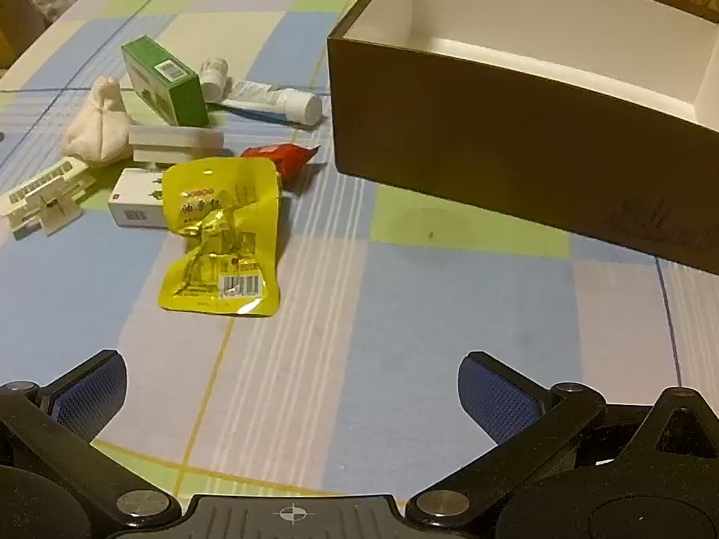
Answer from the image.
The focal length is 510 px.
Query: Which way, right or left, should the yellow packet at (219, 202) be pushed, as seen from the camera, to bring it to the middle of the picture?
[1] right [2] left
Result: [1] right
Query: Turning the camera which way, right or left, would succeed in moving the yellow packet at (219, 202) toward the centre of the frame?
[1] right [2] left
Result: [2] left
